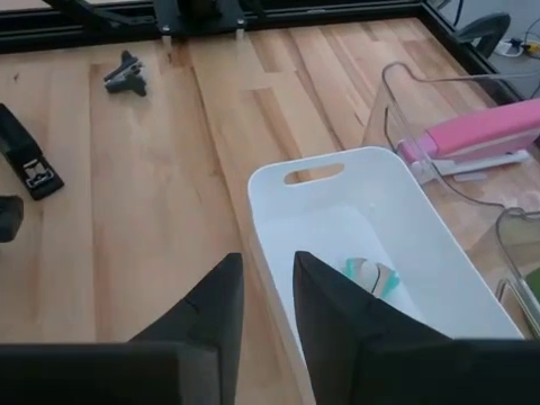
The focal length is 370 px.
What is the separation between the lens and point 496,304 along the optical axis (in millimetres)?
260

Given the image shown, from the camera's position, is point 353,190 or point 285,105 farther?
point 285,105

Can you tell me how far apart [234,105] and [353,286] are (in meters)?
0.404

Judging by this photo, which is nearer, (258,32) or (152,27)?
(152,27)

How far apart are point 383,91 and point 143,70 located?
310 millimetres

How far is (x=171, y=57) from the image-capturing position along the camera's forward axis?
0.496 m

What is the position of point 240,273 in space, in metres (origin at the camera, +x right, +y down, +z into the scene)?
(-0.007, 0.017, 0.089)

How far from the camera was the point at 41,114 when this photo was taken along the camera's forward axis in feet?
1.341

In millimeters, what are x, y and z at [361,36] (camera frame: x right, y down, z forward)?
(140, -256, 577)

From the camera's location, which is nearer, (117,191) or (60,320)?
(60,320)

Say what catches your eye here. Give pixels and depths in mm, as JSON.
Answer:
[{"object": "black stapler", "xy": [20, 163], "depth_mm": 318}, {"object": "dark stapler remover", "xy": [125, 72], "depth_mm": 433}]

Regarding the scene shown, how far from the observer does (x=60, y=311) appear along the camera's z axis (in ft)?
0.949

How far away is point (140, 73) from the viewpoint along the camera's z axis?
468mm

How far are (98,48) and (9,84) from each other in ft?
0.412

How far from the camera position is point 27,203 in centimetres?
34.2

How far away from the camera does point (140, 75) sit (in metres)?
0.436

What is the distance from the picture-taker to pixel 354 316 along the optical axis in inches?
2.70

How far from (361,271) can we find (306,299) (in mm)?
244
